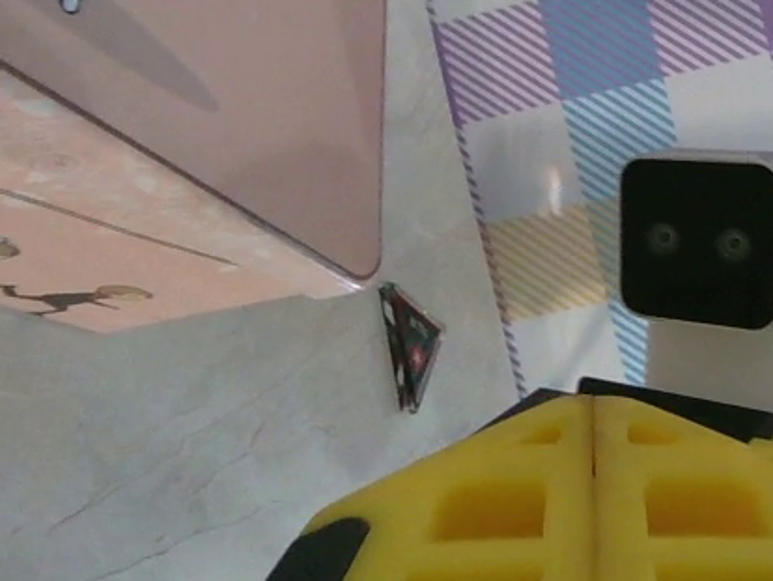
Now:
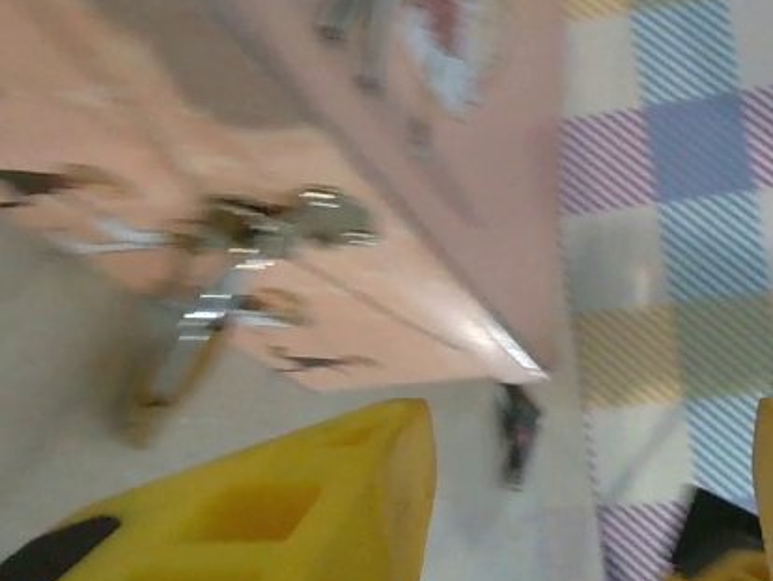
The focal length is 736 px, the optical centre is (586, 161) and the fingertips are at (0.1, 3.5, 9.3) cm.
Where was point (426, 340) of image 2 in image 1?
[190, 257]
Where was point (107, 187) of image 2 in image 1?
out of view
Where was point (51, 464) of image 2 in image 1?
out of view
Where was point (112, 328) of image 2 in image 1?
out of view
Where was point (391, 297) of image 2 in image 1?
[95, 206]
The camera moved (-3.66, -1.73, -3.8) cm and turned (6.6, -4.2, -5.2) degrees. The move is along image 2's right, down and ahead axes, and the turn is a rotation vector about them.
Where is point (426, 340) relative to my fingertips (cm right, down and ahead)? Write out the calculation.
In image 1: (190, 257)
Lens distortion: small
With the camera's turn undone = (190, 257) rotated by (-6.6, 4.2, 5.2) degrees = (240, 306)
Shift in x = 240 − 426 = -186 px
Pixels from centre = 240 − 586 = -346 px
Depth = (focal length × move right − pixels from centre × move ahead) / shift = (736 × (-3.66) − (-346) × (-3.8)) / (-186) = (-2693.76 − 1314.8) / (-186) = -4008.56 / (-186) = 21.6 cm
Right of the camera = (x − centre x) × depth / focal length = (426 − 586) × 21.6 / 736 = -4.7 cm
Down from the camera = (y − centre y) × depth / focal length = (340 − 161) × 21.6 / 736 = 5.3 cm
Offset = (right, down, depth) − fingertips = (-4.7, 5.3, 21.6) − (0.1, 3.5, 9.3) = (-4.8, 1.8, 12.3) cm
Is that point where the fingertips would close? no
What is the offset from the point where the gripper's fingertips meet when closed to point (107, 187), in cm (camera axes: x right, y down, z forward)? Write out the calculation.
In image 1: out of view, so can't triangulate
Estimated depth ≈ 14.5 cm
Right of the camera ≈ -9.6 cm
Down from the camera ≈ 0.5 cm
Offset = (right, down, depth) − fingertips = (-9.6, 0.5, 14.5) − (0.1, 3.5, 9.3) = (-9.7, -3.0, 5.2) cm
Is that point where the fingertips would close? no
